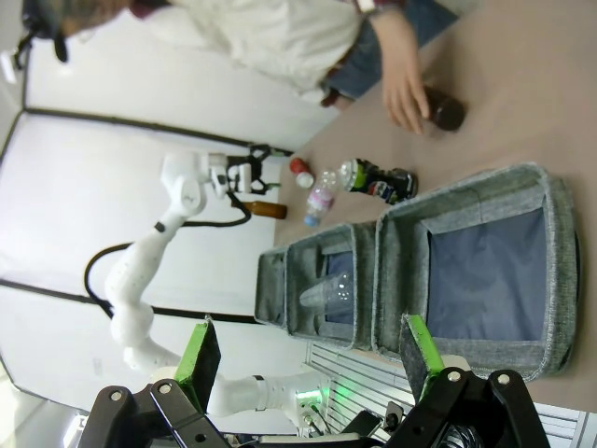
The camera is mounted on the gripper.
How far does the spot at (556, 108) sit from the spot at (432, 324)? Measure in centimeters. About 35.2 centimeters.
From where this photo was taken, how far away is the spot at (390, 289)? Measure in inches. About 19.4 inches.
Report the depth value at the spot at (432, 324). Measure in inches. About 18.5 inches.
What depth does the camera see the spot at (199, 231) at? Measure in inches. About 65.0 inches.
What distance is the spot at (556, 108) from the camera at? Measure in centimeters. About 31.4 centimeters.
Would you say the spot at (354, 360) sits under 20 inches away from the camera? No.
